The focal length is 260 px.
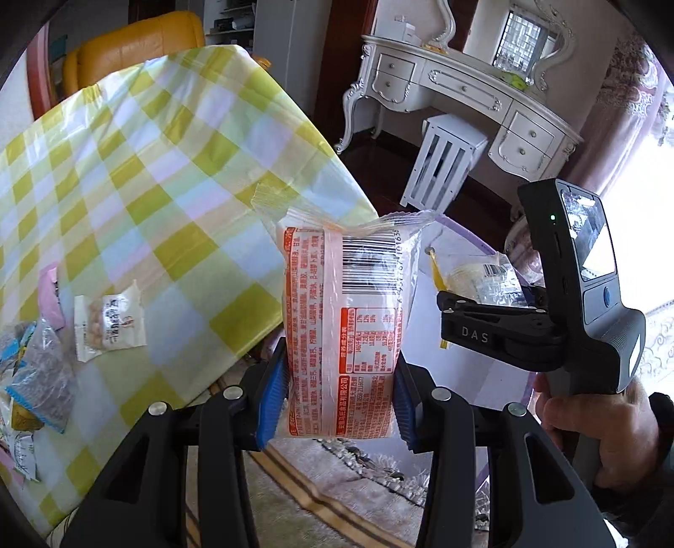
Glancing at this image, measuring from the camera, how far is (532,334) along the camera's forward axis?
0.332ft

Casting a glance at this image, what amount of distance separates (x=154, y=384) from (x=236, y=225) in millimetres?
173

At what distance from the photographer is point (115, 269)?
19.7cm

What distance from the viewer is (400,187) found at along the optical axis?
1402 millimetres

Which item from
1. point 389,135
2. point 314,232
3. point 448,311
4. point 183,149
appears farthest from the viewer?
point 389,135

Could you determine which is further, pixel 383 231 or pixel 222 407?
pixel 383 231

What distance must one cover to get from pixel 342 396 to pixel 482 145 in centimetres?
122.6

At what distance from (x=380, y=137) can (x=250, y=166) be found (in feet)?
5.691

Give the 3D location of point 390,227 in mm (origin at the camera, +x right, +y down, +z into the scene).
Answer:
(22, -22, 107)

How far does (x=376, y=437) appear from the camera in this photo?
109 millimetres

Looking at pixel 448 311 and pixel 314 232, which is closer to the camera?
pixel 314 232

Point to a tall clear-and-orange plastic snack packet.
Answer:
[343,320]

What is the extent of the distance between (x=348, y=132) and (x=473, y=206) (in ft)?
2.975

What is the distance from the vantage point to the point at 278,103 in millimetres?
260

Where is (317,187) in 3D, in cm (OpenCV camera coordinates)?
(-2.4, -10.8, 29.0)

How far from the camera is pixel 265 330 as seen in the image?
202 mm

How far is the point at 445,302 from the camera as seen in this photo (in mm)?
209

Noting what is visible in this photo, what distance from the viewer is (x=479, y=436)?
6.1cm
